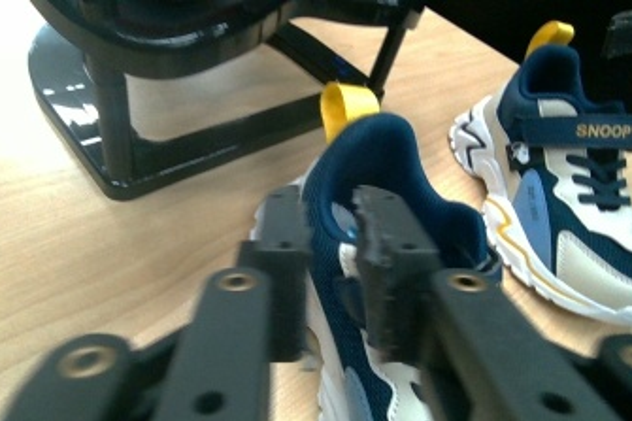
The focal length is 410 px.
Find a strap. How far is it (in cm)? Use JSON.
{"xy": [587, 131], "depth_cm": 26.1}
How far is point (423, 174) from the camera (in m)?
0.20
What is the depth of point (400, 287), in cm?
8.4
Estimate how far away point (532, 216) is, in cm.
27.8
